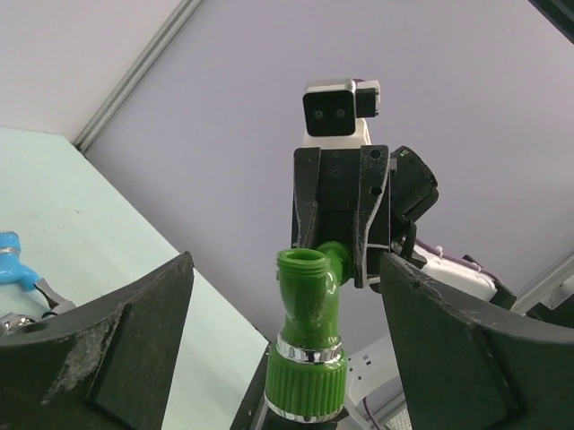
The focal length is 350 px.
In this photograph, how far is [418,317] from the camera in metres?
0.11

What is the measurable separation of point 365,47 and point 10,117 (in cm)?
76.1

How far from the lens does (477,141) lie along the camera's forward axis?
78.5 centimetres

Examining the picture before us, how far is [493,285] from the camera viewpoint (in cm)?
49.6

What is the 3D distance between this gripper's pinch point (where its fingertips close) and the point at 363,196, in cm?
11.4

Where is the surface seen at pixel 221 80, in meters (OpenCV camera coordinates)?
(-0.165, -0.334, 0.847)

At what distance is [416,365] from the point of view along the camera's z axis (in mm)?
107

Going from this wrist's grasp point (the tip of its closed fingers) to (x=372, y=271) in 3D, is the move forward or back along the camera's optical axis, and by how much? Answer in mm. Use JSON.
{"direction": "forward", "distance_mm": 103}

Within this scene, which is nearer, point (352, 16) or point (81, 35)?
point (81, 35)

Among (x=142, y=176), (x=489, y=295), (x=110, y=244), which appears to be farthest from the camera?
(x=142, y=176)

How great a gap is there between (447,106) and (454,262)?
18.04 inches

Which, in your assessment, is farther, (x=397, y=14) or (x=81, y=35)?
(x=397, y=14)

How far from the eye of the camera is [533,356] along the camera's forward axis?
0.06m

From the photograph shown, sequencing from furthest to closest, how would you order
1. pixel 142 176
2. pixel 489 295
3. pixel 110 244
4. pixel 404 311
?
pixel 142 176
pixel 110 244
pixel 489 295
pixel 404 311

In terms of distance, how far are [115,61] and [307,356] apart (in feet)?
2.86

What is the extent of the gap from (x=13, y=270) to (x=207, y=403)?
1.096ft

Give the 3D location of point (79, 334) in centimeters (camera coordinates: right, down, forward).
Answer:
(-4.1, 2.3, 6.7)

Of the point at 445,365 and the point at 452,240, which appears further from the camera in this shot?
the point at 452,240

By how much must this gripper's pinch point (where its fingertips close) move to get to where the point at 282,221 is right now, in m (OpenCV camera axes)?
(-0.016, -0.008, 0.719)

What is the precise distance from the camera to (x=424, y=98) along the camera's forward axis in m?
0.79

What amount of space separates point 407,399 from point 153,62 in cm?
94.3

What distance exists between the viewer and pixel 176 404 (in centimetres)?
50.2

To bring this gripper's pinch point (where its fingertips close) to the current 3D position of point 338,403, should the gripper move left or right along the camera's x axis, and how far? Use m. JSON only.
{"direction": "right", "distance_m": 0.023}

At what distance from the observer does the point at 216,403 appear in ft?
1.84

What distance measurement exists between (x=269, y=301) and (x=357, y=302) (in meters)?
0.22

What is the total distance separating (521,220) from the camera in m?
0.80

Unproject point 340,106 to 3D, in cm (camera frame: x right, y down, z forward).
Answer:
(4.0, -9.0, 28.1)
